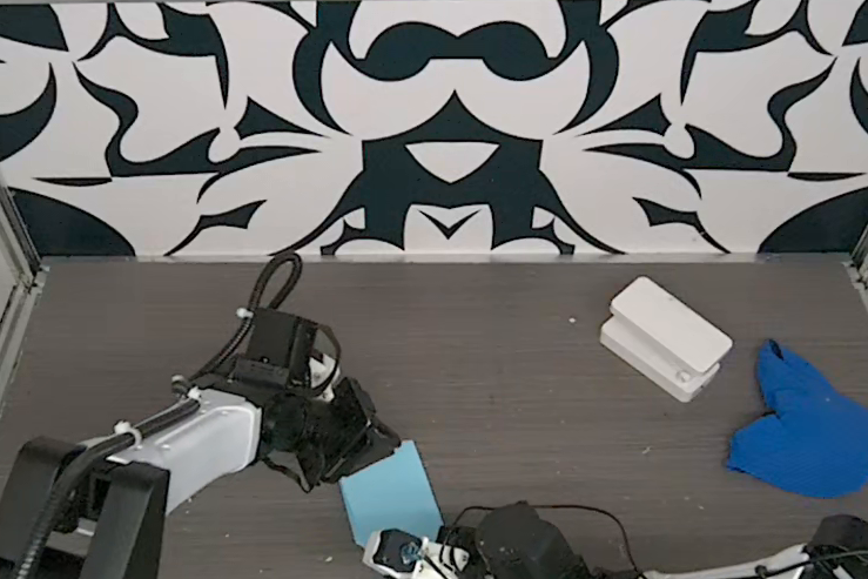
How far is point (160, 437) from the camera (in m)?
0.606
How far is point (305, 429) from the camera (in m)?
0.844
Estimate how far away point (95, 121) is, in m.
1.106
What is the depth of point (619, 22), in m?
1.027
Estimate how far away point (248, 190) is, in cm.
120.4
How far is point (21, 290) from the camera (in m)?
1.282
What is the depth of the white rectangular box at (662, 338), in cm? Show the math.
Actual size ≈ 11.2 cm
Opposite edges: (637, 376), (688, 299)
Size in pixels = √((688 - 637)² + (376 - 299)²) = 92 px
Focal length ≈ 890 px
Depth = focal length · actual size / size in pixels = 890 · 11.2 / 92 = 108.3 cm
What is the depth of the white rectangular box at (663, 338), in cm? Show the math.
Actual size ≈ 15.7 cm
Opposite edges: (608, 301), (718, 375)
Size in pixels = √((718 - 608)² + (375 - 301)²) = 133 px
Depth = focal length · actual size / size in pixels = 890 · 15.7 / 133 = 105.1 cm
